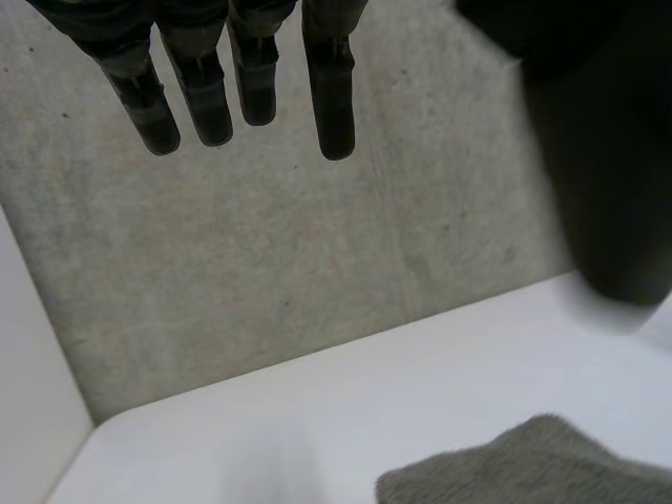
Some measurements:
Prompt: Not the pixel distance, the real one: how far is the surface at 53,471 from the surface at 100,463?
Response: 5.4 cm

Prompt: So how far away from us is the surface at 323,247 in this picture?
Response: 69.5 cm

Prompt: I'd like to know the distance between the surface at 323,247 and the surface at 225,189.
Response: 18.4 cm

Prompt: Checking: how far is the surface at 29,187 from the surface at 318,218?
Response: 43.1 cm

